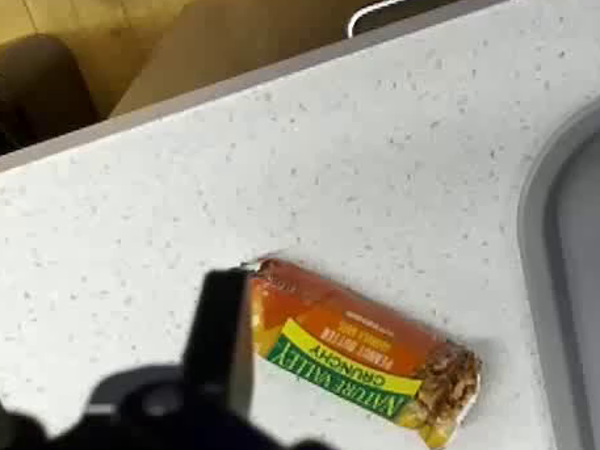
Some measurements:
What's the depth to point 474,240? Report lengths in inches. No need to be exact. around 17 inches
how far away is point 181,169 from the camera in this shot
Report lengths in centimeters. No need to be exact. around 41 centimeters
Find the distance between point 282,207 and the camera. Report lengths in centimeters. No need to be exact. around 42 centimeters
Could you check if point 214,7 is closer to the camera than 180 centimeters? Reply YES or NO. YES
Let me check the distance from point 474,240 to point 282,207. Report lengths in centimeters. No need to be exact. around 9 centimeters
